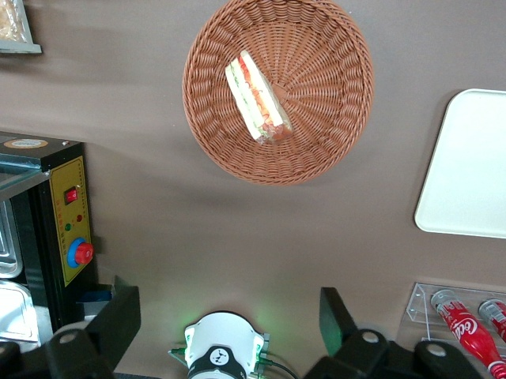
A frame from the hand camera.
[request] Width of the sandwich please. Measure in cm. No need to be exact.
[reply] Looks like 6 centimetres.
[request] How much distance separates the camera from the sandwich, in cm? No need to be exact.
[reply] 43 centimetres from the camera.
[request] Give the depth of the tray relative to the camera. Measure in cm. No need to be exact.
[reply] Looks like 55 centimetres.
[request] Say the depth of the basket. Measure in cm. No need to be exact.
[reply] The camera is 50 centimetres from the basket.
